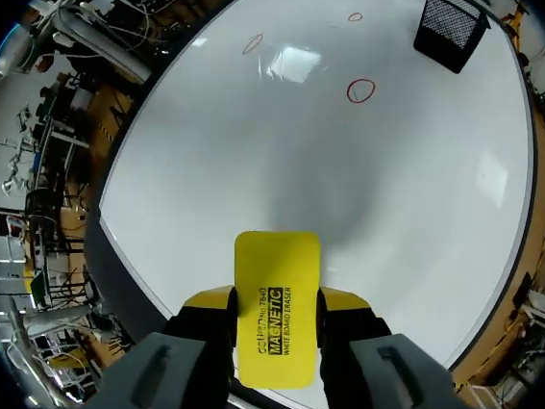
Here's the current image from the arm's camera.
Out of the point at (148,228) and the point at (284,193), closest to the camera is the point at (284,193).
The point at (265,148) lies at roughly nineteen centimetres from the camera.
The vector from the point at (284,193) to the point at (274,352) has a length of thirteen centimetres.
